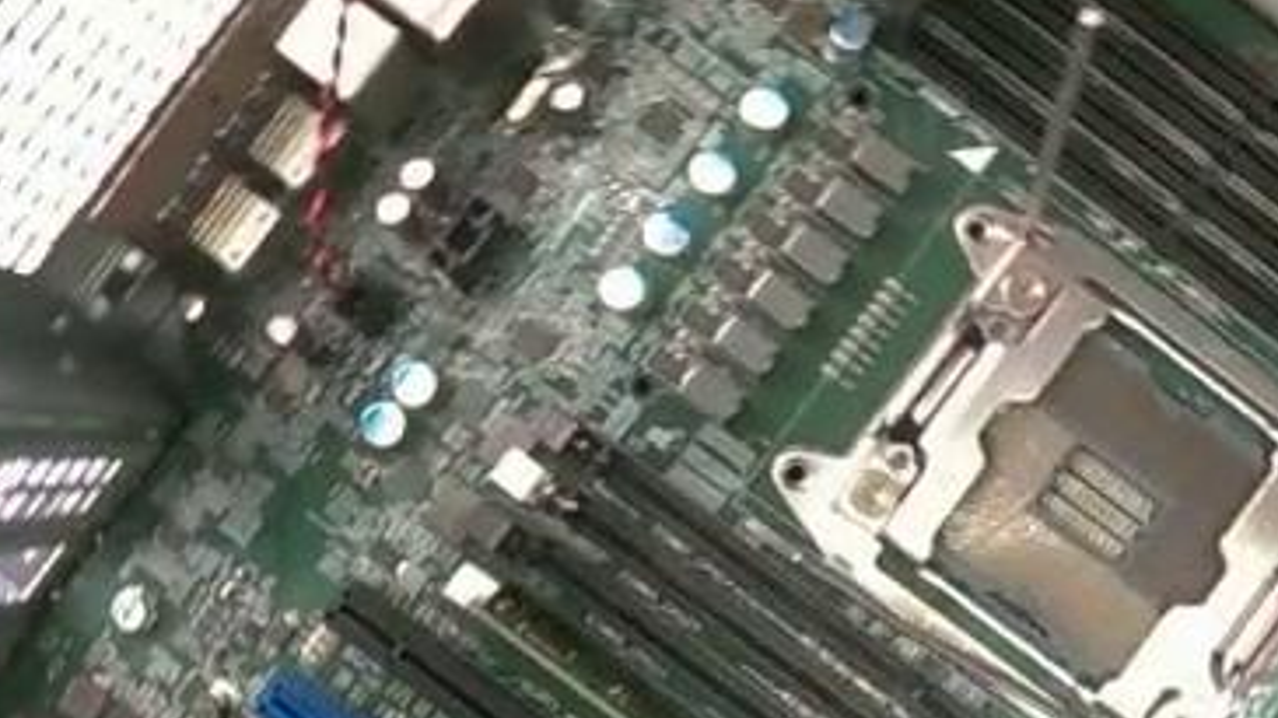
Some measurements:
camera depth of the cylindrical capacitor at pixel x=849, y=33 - 9.8 inches
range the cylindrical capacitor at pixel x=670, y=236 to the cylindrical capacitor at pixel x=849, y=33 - 1.9 inches
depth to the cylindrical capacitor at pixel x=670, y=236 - 9.7 inches
